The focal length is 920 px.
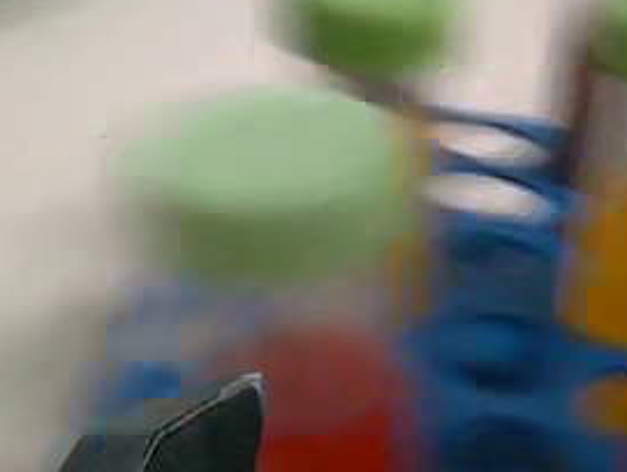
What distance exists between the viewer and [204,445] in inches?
3.38

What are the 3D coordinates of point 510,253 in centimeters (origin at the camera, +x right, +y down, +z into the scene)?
(5.1, 0.4, 23.2)

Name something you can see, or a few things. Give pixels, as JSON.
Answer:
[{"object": "capped tubes", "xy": [313, 350]}]

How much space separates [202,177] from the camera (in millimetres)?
116

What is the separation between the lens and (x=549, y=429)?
0.578ft

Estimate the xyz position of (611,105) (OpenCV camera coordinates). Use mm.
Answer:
(61, -27, 183)

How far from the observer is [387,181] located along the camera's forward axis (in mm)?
117

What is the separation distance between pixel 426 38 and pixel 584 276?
2.74 inches

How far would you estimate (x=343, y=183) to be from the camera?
0.12 m

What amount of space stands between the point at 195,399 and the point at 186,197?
3.2 centimetres

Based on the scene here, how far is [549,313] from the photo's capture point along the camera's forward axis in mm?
211

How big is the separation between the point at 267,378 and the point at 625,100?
9.9 cm

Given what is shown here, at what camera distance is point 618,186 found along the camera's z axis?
18.6 cm

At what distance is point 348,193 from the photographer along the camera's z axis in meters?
0.11
